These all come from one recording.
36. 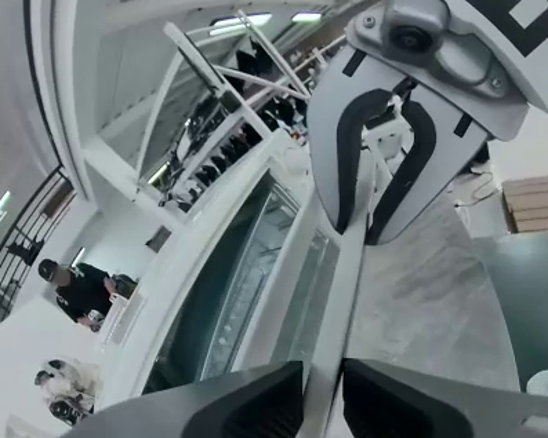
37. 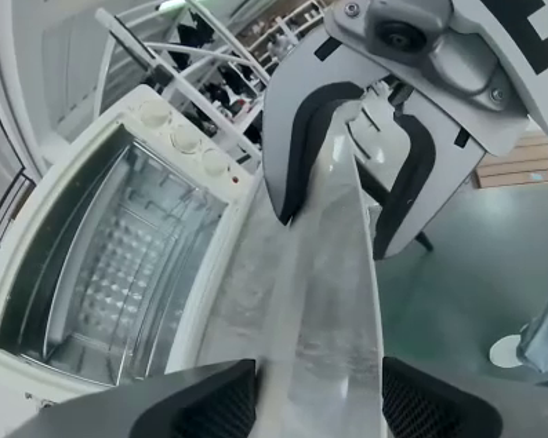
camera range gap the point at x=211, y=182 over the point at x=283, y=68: 10.5 in
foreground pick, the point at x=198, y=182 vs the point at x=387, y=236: The point at x=387, y=236
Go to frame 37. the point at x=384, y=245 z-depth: 4.6 in
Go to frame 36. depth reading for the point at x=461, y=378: 5.0 in
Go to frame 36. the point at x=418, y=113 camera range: 3.7 in
